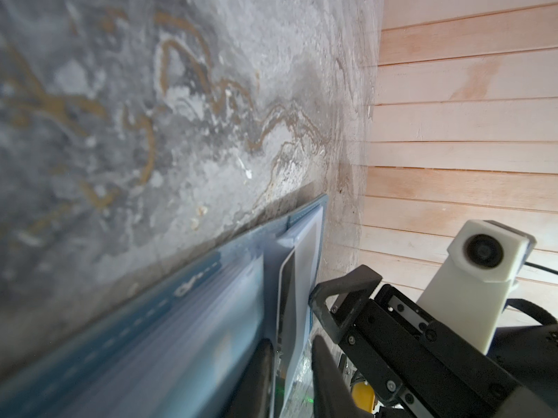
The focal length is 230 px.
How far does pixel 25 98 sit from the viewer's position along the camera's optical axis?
0.117 feet

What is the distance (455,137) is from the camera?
17.49 inches

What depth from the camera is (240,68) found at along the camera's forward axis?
77mm

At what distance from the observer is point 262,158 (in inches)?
3.76

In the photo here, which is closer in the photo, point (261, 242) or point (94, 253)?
point (94, 253)

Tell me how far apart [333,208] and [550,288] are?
1.877ft

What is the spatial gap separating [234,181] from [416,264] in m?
0.600

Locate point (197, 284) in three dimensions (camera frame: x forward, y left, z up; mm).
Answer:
(65, 22, -19)

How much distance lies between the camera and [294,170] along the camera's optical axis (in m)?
0.125

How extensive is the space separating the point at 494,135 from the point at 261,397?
0.566 metres

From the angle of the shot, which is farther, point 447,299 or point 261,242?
point 447,299

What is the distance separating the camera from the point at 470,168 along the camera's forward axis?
1.468ft

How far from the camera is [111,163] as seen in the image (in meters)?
0.046

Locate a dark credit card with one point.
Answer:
(287,300)

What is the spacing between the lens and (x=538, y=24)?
0.357 m

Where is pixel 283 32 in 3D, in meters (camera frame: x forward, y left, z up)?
(0.099, -0.002, 0.068)

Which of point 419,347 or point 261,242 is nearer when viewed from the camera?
point 261,242

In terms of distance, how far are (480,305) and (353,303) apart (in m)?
0.086

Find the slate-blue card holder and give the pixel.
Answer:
[179,326]
